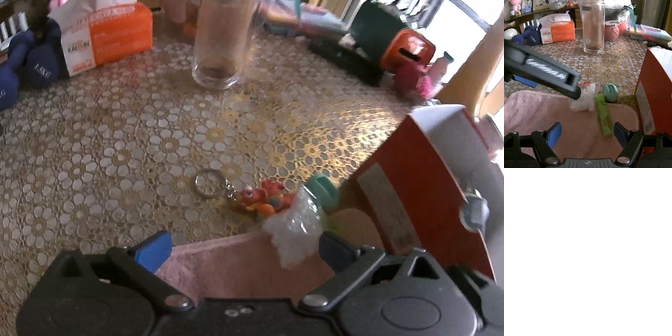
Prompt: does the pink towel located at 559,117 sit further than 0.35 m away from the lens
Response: no

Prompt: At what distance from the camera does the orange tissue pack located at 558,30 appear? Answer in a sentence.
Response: The camera sees the orange tissue pack located at 558,30 at a depth of 0.422 m.

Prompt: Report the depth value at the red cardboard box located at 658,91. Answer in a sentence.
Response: From the lens, the red cardboard box located at 658,91 is about 0.143 m away.

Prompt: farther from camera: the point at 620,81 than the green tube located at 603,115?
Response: yes

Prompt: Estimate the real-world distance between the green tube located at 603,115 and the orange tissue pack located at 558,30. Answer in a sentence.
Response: Measured in 3D, the distance from the green tube located at 603,115 to the orange tissue pack located at 558,30 is 0.369 m.

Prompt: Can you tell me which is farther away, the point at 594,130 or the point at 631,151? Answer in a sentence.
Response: As for the point at 594,130 and the point at 631,151, the farther away is the point at 594,130.

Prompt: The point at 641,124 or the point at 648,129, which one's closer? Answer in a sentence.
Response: In the comparison between the point at 648,129 and the point at 641,124, the closer to the camera is the point at 648,129.

